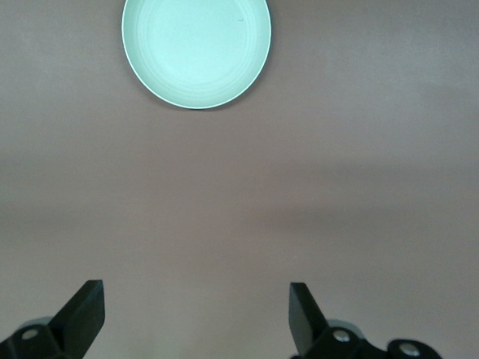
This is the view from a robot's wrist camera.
the mint plate from gripper fingertips = 43 centimetres.
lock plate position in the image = Not in this picture.
